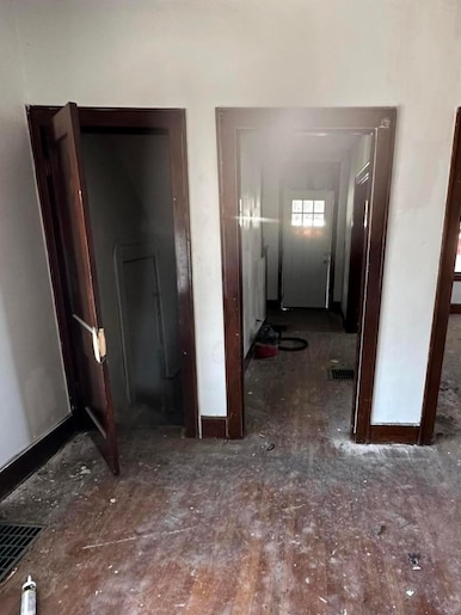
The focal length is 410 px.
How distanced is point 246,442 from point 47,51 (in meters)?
2.58

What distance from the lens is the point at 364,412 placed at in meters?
2.64

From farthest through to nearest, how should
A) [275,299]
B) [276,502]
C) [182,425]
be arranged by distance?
[275,299], [182,425], [276,502]

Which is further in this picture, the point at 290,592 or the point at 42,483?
the point at 42,483

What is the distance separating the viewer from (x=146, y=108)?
2.56 m

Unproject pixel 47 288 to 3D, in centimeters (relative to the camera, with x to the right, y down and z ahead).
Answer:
(-112, -9, 281)

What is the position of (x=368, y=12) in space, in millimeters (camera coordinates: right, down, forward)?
(746, -1532, 2286)

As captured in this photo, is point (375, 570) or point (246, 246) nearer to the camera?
point (375, 570)

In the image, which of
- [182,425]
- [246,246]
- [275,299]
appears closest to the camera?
[182,425]

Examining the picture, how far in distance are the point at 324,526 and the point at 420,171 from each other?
2026mm

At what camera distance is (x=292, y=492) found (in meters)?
2.20

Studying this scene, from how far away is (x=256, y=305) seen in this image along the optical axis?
208 inches

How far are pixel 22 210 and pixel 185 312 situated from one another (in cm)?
106

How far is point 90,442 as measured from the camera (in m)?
2.87

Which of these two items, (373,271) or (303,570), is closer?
(303,570)

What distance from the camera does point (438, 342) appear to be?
2478 mm

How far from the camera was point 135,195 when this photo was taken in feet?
11.8

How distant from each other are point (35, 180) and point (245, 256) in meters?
2.19

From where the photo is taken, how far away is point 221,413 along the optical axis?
2.84 meters

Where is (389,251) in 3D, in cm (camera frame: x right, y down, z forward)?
(98, -33, 246)

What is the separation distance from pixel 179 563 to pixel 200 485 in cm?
58

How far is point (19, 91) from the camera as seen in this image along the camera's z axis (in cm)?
263

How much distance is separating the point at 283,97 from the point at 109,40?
1.00 m
